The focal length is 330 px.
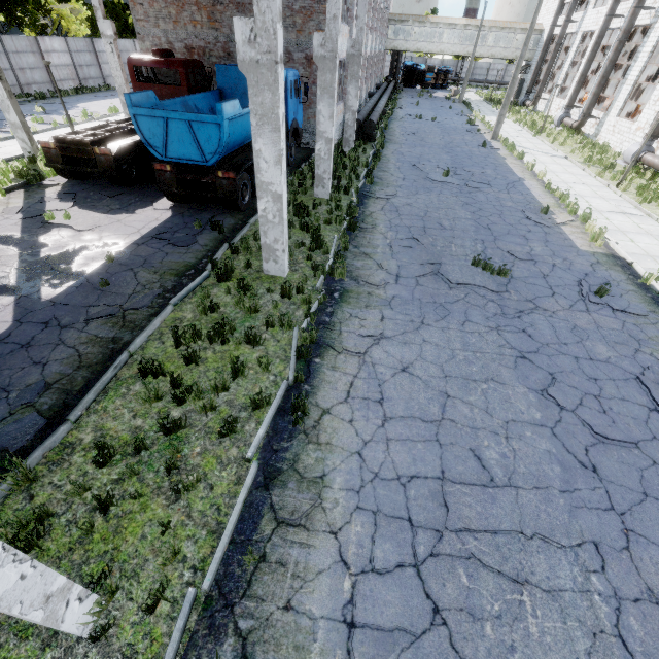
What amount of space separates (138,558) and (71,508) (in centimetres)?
118

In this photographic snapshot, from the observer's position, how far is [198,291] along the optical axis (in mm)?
7828

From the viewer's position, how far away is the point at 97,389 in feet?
17.8

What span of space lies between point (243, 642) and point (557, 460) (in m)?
4.85

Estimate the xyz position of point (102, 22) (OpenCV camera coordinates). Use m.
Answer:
(-11.39, -15.42, 16.53)

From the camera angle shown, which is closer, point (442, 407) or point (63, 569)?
point (63, 569)

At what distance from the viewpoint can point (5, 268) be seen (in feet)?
26.6

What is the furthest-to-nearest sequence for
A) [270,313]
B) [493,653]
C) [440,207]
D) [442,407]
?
1. [440,207]
2. [270,313]
3. [442,407]
4. [493,653]

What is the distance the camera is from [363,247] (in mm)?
10047

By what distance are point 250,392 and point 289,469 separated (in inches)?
60.9

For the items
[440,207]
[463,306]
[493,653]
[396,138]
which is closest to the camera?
[493,653]

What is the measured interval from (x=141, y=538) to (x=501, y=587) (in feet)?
14.1

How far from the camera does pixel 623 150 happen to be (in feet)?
75.0

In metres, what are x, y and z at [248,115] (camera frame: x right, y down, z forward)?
(-2.62, -6.93, 10.68)

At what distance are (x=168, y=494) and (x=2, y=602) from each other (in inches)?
79.5

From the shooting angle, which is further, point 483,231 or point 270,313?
point 483,231

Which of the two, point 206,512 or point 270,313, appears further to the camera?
point 270,313

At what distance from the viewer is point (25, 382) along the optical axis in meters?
5.58

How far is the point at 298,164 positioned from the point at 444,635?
57.5 feet

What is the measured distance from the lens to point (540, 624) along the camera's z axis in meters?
3.59

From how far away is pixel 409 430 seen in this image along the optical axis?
5.31 m

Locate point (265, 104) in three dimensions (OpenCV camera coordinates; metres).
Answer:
(-1.20, -4.20, 6.16)

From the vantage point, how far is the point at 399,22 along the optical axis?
140 feet
